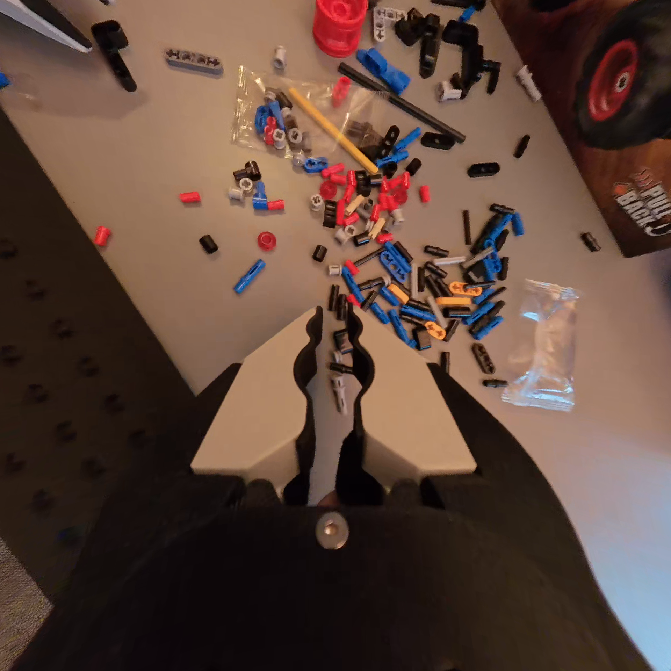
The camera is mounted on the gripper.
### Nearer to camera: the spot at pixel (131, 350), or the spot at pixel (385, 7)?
the spot at pixel (131, 350)

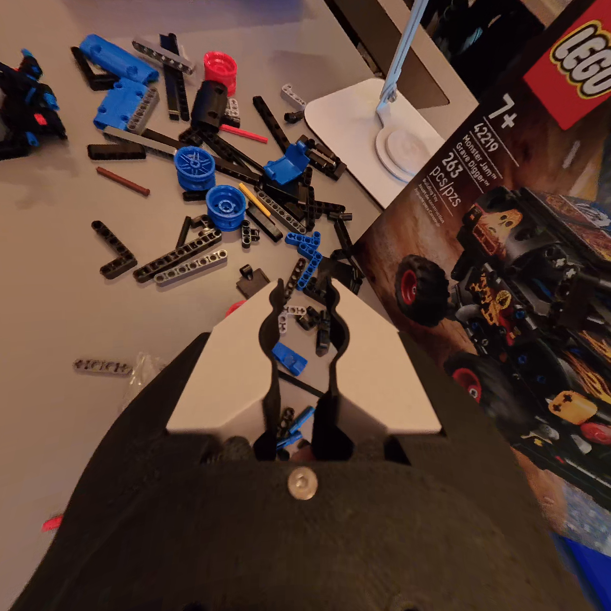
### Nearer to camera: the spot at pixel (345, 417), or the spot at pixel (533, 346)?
the spot at pixel (345, 417)

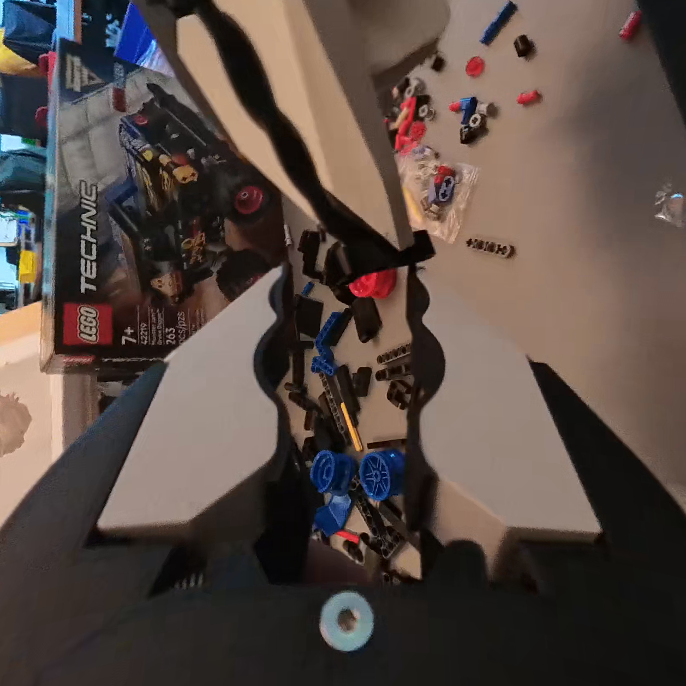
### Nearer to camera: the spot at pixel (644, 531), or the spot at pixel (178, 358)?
the spot at pixel (644, 531)

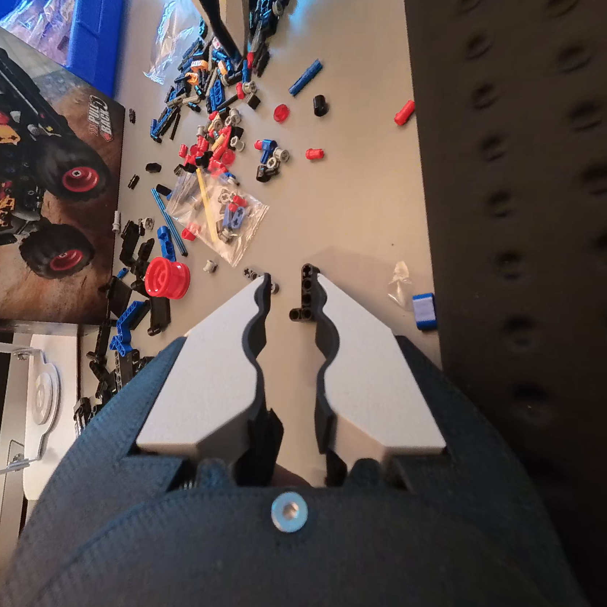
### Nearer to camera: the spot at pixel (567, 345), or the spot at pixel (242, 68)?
the spot at pixel (567, 345)

